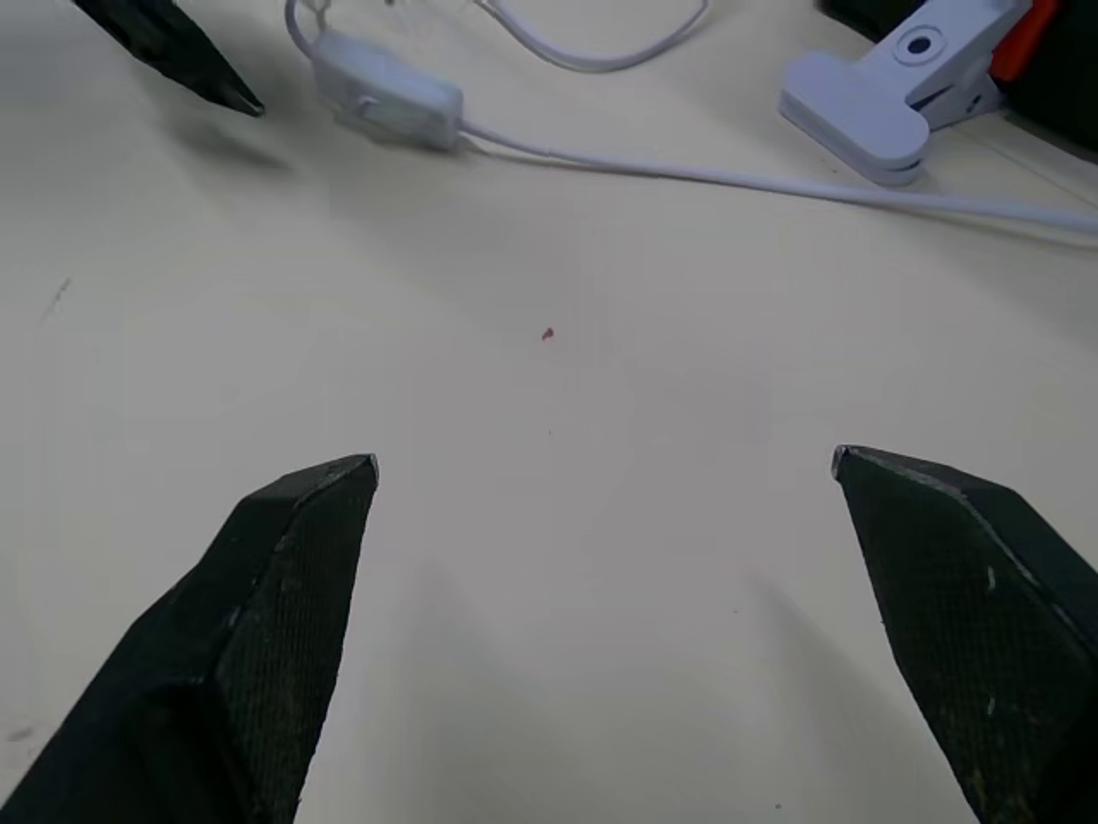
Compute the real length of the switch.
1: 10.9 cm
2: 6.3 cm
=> 2
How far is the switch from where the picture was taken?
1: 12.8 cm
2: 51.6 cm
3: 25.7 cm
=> 3
